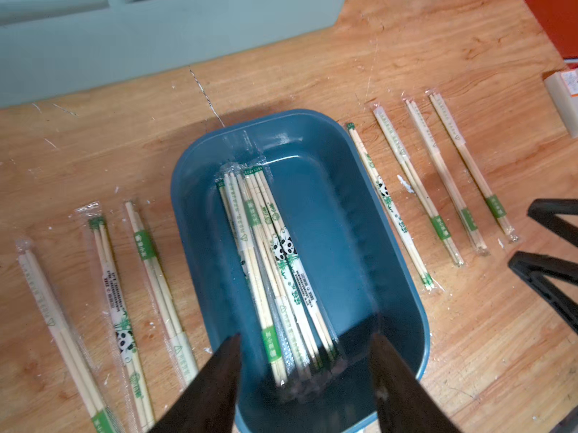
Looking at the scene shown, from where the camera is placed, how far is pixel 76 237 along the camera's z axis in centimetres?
24.3

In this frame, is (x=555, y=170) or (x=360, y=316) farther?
(x=555, y=170)

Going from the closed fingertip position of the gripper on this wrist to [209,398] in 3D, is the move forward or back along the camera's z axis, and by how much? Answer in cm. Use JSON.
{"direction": "back", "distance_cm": 2.6}

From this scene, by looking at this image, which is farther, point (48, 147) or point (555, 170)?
point (555, 170)

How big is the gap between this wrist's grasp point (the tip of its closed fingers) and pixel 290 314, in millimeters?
152

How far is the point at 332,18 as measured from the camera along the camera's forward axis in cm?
29.7

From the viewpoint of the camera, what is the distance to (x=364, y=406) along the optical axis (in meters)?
0.19

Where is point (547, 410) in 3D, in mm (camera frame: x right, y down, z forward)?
(287, 203, 259)

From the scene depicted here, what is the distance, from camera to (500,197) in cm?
30.2

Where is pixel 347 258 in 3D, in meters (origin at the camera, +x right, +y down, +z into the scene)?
(0.064, 0.043, 0.263)

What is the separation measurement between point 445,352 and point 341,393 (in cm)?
13.1

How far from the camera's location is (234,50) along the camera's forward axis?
0.938 ft

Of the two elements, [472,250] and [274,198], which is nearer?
[274,198]

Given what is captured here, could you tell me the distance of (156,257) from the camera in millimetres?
248

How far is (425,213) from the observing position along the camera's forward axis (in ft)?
0.94

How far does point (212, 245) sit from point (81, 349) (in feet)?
0.45

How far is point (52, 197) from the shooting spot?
0.813ft

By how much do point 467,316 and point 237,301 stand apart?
257mm

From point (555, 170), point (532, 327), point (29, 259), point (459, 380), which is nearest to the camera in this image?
point (29, 259)

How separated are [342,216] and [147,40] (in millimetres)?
252

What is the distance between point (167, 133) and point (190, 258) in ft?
0.51

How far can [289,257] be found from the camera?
0.25m

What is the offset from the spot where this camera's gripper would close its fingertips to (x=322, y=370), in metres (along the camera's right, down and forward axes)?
(0.028, 0.092, 0.142)

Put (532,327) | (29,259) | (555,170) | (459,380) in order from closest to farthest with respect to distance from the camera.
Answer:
1. (29,259)
2. (459,380)
3. (532,327)
4. (555,170)

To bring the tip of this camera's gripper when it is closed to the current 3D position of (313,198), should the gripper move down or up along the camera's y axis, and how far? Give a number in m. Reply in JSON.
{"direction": "up", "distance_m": 0.067}

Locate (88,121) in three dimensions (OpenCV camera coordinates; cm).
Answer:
(-21.1, -9.5, 26.6)

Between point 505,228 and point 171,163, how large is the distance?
1.344 feet
